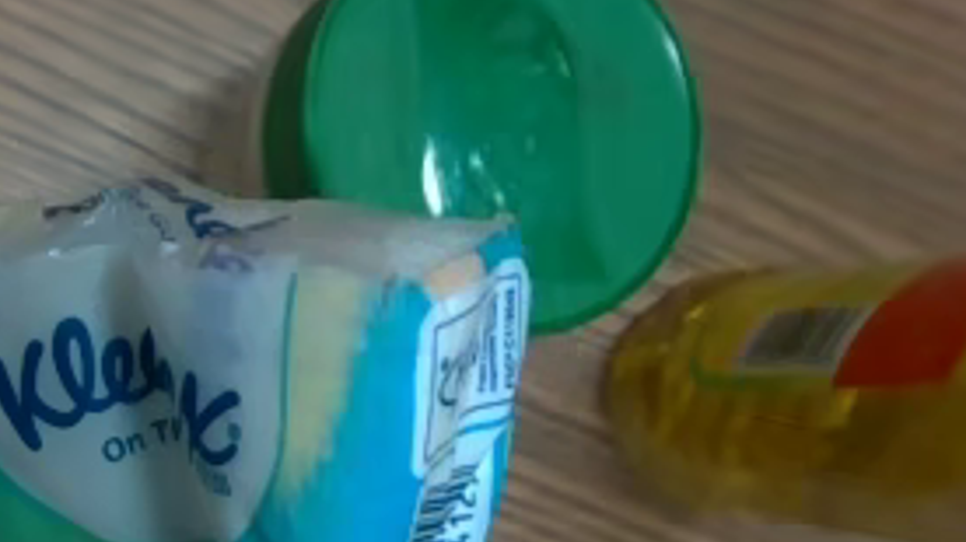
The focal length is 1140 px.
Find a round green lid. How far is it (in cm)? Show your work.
Pixel: (481, 96)
Endpoints: (321, 7), (690, 199)
Span in the image = sqrt((690 - 321)^2 + (199 - 7)^2) = 416 px
Physical span: about 6.5 cm
Depth = focal length * physical span / span in the image = 1140 * 6.5 / 416 = 17.8 cm
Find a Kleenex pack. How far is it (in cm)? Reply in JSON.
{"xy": [208, 368], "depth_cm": 8.4}
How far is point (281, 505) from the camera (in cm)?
8.3
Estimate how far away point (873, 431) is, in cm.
18.4
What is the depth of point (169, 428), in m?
0.088
